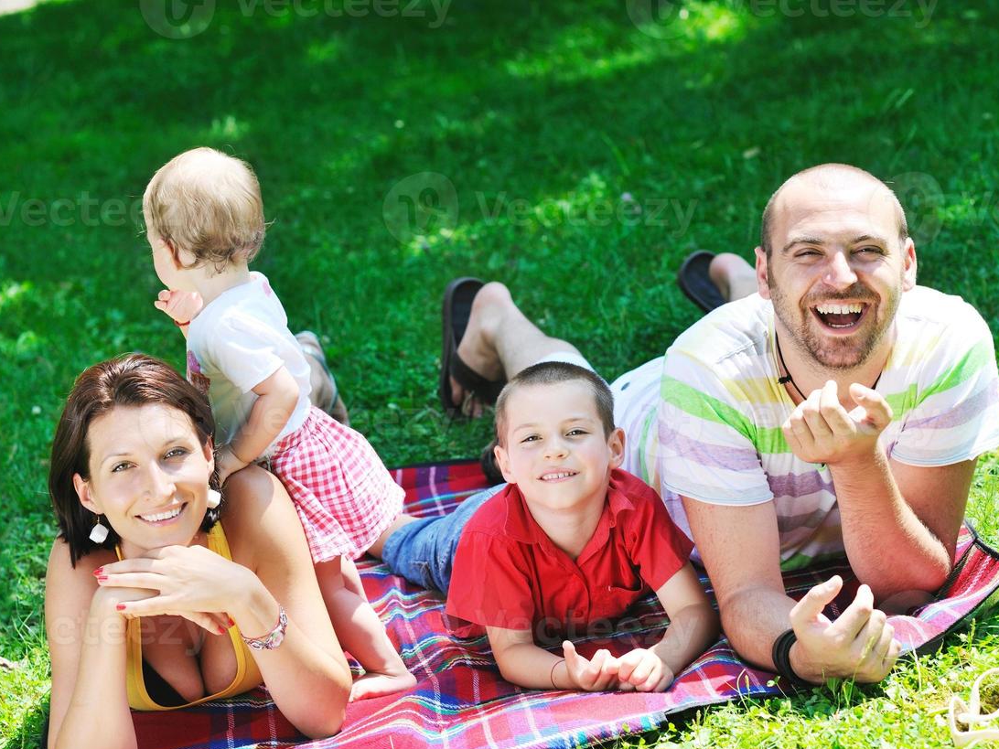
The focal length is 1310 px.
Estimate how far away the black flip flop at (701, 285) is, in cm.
566.8
